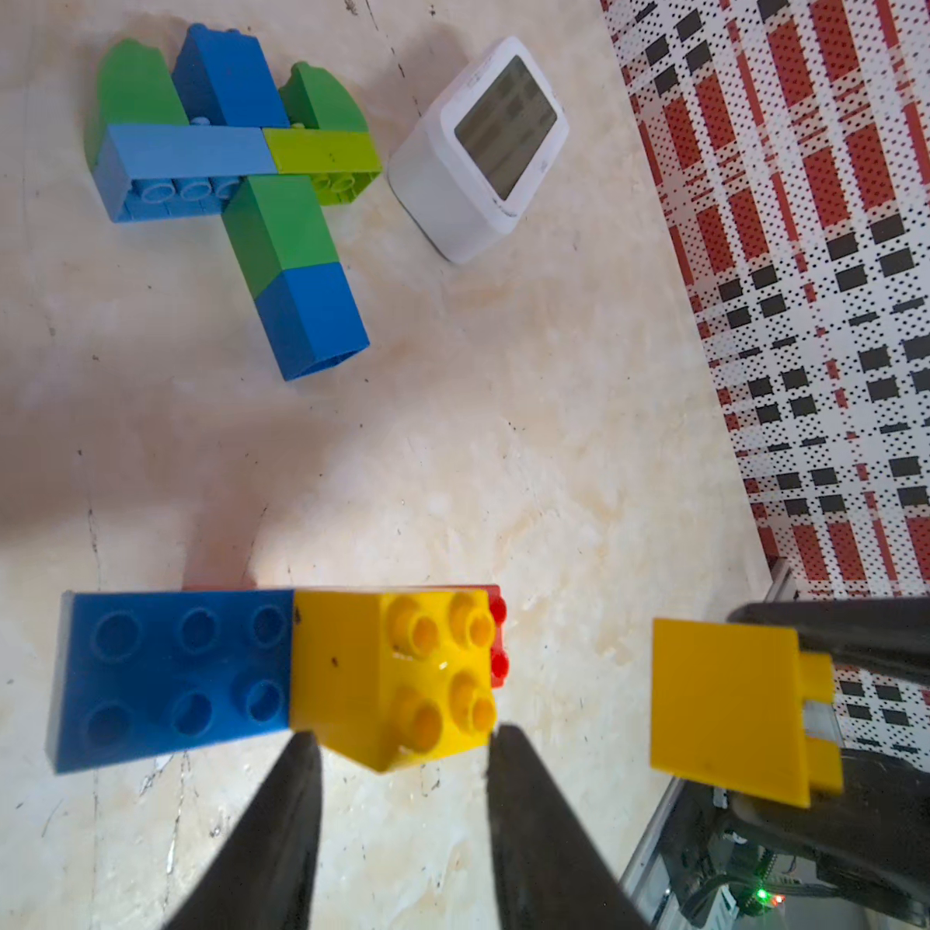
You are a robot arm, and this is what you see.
For the fingers to line up with the square yellow brick at (392,697), the hand should shift 0.2 cm left.
The hand-frame displacement from the fingertips to the white display is 4.1 cm right, 9.7 cm up and 27.1 cm forward.
Looking down the gripper's axis, the fingertips are behind the square yellow brick at (392,697) by 0.9 cm.
